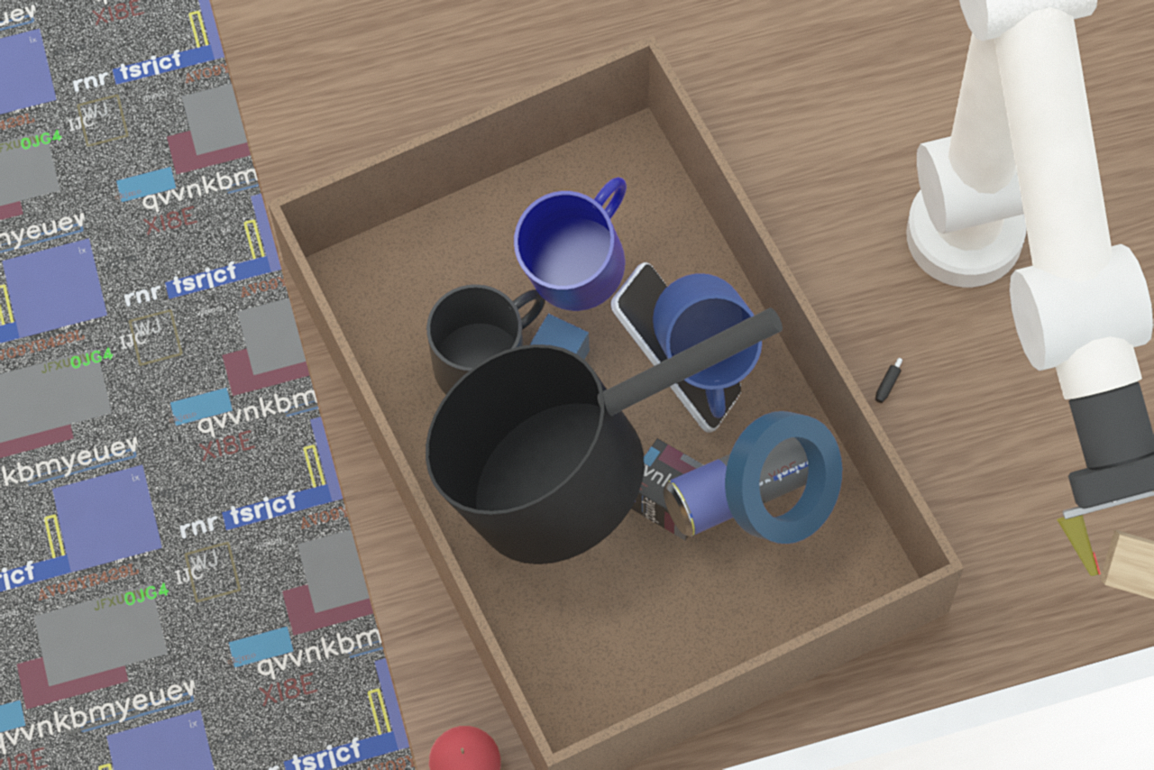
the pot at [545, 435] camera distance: 2.4 meters
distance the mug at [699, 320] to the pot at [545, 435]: 0.2 meters
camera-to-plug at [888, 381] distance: 2.5 meters
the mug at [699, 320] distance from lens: 2.4 meters
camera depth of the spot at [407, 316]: 2.5 meters
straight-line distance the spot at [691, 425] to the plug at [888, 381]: 0.2 meters
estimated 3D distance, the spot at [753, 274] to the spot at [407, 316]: 0.3 meters
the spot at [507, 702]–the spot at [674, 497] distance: 0.2 meters
